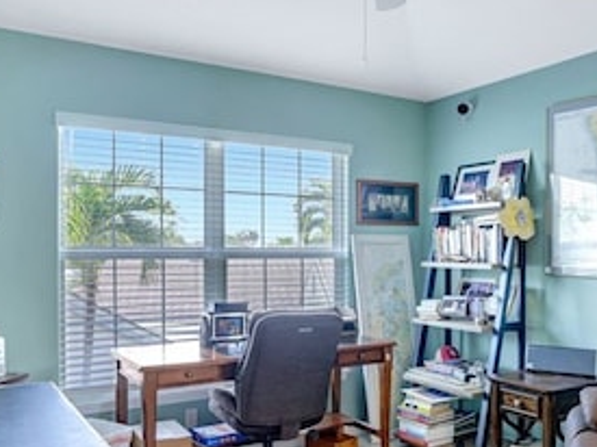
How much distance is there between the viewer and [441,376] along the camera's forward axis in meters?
3.64

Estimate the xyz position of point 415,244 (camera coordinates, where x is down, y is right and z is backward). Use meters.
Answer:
(0.16, 0.89, -4.39)

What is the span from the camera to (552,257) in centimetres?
342

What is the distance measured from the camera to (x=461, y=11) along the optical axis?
2.99 m

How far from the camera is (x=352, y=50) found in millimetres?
3516

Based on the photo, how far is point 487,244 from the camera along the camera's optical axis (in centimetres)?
359

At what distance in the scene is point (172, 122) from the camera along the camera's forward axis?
11.9ft

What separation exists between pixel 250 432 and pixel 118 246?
1.32 metres

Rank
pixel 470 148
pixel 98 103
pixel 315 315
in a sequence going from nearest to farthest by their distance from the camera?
pixel 315 315, pixel 98 103, pixel 470 148

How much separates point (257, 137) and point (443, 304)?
1.59 metres

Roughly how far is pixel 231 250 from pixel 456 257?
1443mm

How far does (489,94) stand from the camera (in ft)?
12.9

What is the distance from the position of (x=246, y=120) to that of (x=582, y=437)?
2604 millimetres

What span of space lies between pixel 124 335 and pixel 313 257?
1.32 meters

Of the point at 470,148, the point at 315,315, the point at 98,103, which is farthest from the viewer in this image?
the point at 470,148

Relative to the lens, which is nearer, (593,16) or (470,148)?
(593,16)

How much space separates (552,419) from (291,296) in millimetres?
1830

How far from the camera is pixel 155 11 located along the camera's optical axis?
9.97 ft

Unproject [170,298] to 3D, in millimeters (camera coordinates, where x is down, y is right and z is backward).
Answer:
(454, -738, -3614)

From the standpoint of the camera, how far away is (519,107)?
3.70 meters

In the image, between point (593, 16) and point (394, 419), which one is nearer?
point (593, 16)

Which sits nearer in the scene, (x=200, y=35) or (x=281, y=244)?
(x=200, y=35)

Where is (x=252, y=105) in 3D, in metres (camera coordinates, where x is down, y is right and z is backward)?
(-0.73, -0.26, -3.87)
